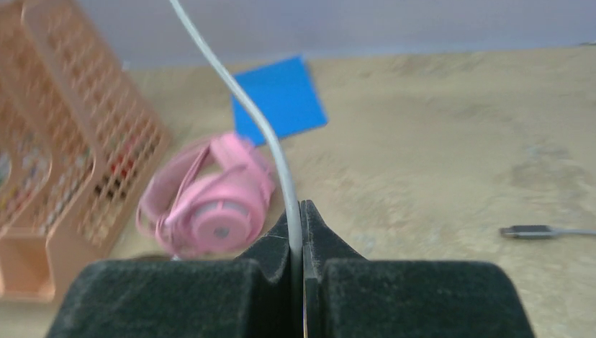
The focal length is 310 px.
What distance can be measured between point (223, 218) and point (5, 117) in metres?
0.405

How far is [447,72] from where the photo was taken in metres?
0.544

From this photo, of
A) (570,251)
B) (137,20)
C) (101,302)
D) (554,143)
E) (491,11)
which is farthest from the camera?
(137,20)

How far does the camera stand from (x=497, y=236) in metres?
0.337

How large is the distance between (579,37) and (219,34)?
71.6cm

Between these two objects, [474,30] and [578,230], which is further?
[474,30]

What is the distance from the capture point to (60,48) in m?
0.402

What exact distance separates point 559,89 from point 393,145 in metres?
0.264

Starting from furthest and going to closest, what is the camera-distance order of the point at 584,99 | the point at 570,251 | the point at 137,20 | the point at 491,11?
1. the point at 137,20
2. the point at 491,11
3. the point at 584,99
4. the point at 570,251

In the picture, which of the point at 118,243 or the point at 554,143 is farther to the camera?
the point at 118,243

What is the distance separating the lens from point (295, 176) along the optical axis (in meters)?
0.466

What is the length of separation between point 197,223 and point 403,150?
0.296 m

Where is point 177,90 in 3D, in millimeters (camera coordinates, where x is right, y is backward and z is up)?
(-279, -730, 182)

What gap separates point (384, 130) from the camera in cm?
48.8

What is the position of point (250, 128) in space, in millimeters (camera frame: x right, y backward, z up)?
(-84, -561, 72)

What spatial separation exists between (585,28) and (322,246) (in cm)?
70.1

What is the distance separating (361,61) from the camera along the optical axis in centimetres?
63.0

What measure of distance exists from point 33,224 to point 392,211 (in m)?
0.487

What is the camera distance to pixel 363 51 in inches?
26.42

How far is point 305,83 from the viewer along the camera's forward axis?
60.6 cm

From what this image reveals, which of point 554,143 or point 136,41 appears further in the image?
point 136,41

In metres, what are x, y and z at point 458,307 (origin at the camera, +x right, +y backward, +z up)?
(0.016, -0.031, -0.014)

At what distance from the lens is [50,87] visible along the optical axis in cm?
46.5
